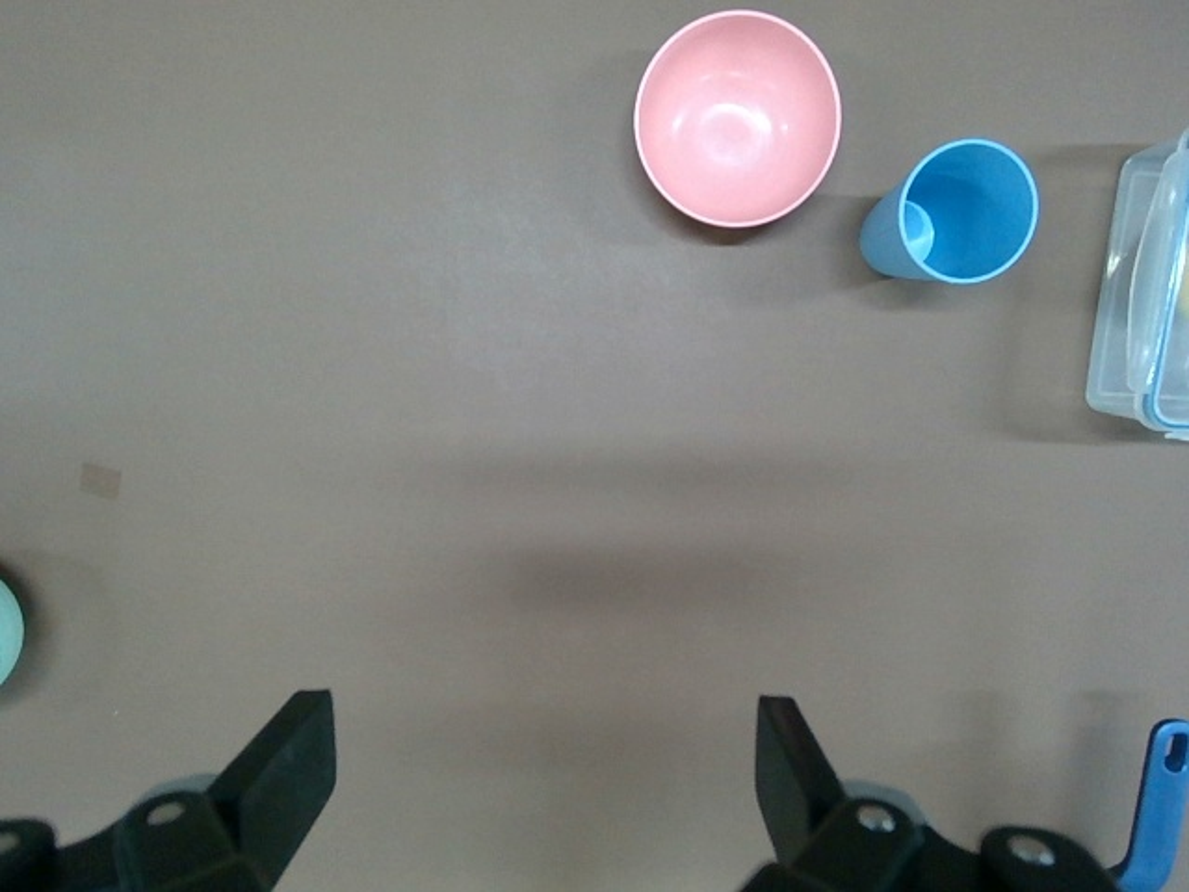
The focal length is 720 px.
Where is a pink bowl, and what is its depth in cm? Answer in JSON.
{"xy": [736, 101], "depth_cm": 50.0}
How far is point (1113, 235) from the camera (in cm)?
52.6
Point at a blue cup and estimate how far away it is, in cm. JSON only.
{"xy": [955, 223], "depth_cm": 49.6}
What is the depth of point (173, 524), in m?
0.562
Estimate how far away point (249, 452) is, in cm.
55.4
